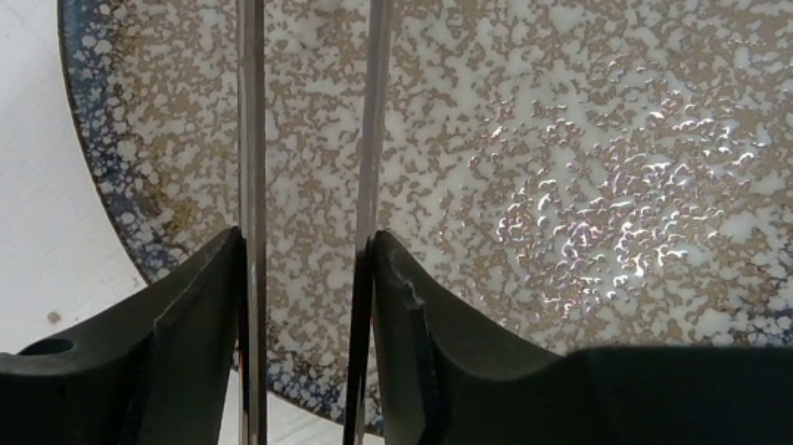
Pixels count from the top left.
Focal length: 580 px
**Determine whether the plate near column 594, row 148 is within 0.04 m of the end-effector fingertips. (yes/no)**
no

